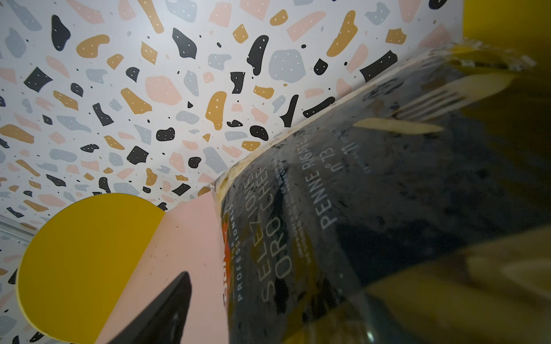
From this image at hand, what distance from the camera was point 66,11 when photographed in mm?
293

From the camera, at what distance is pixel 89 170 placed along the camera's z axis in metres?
0.476

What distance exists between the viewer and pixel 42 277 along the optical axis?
240mm

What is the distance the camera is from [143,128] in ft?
1.337

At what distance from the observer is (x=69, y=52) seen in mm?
326

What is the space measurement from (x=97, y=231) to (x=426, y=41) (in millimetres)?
571

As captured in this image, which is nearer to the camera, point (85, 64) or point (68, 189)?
point (85, 64)

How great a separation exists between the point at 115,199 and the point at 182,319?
34.7 centimetres

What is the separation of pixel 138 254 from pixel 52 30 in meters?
0.367

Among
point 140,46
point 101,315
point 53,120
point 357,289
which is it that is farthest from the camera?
point 53,120

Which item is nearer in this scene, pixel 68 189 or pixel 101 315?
pixel 101 315

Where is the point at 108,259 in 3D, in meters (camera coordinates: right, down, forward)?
(-0.252, 0.129, 0.299)

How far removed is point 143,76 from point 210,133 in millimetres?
145

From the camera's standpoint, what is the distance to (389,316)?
7.7 centimetres

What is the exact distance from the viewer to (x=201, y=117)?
38.8 centimetres

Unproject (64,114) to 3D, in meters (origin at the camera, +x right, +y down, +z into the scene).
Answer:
(-0.419, -0.107, 0.392)

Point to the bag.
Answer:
(372, 193)

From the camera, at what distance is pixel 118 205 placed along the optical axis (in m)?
0.336
